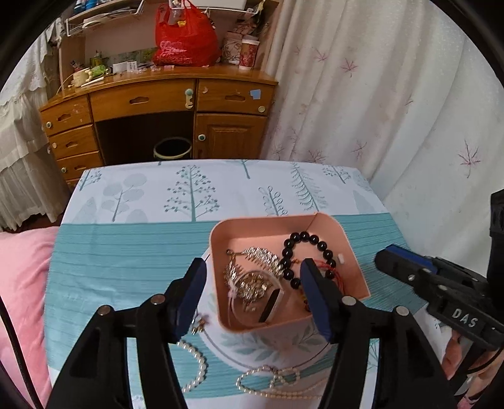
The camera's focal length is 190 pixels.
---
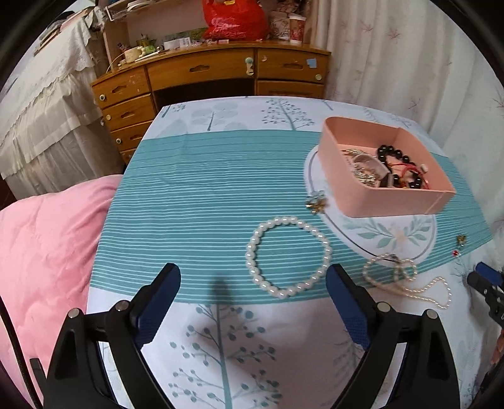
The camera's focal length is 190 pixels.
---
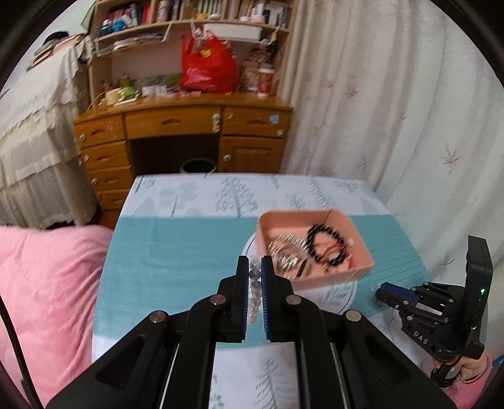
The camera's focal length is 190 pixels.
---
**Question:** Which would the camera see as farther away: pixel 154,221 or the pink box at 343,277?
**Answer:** Pixel 154,221

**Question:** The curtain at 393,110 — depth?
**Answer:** 15.1 inches

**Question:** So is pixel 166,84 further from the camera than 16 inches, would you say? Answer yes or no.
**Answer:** Yes

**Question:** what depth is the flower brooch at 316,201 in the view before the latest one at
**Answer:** 6.9 inches

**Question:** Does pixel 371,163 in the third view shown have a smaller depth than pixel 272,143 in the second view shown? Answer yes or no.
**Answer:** No

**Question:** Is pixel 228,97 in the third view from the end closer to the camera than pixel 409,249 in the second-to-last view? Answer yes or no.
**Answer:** No

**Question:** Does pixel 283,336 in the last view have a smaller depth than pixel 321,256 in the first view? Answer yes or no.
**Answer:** Yes

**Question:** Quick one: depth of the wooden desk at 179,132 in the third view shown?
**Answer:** 32.7 inches

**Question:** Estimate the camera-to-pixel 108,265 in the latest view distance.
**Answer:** 9.8 inches

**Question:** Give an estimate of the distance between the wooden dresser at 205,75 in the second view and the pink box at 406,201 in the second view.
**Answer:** 34.5 inches

